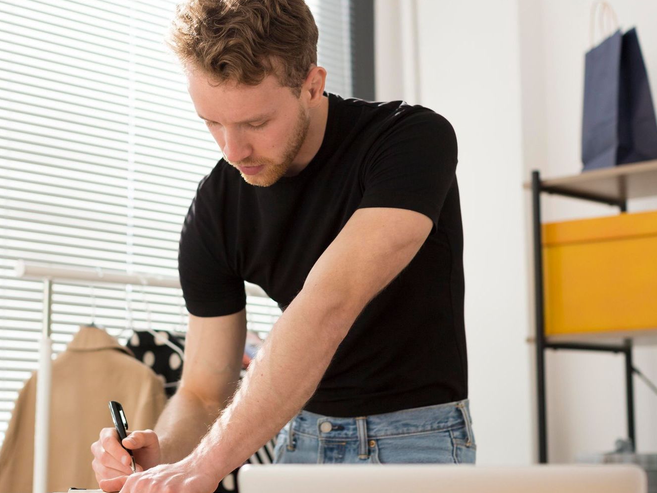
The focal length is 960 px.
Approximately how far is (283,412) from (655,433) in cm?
178

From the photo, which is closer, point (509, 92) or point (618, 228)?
point (618, 228)

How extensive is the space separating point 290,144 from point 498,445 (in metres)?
1.63

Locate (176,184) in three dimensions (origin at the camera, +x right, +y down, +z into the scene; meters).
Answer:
(-0.41, -0.17, 2.60)

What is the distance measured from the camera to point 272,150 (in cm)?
138

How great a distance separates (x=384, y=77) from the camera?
10.4 ft

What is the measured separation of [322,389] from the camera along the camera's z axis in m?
1.45

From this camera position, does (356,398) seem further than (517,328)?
No

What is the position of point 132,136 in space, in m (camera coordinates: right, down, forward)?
(-0.52, -0.29, 2.52)

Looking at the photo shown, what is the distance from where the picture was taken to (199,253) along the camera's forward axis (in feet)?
5.13

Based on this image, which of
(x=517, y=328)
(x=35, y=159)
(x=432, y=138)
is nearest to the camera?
(x=432, y=138)

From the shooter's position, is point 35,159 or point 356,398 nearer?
point 356,398

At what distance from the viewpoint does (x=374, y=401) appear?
55.3 inches

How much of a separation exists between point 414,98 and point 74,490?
228cm

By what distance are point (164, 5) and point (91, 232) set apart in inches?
27.8

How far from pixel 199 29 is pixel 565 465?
86cm

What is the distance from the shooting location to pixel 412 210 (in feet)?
4.11

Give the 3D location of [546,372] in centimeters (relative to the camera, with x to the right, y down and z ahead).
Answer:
(63, 37, 283)

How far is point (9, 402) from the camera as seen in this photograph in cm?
217

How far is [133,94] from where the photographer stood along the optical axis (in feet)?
8.35

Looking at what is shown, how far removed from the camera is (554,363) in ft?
9.28

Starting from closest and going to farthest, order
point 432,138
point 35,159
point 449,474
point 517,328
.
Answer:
point 449,474
point 432,138
point 35,159
point 517,328

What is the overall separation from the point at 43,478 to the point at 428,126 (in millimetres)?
937
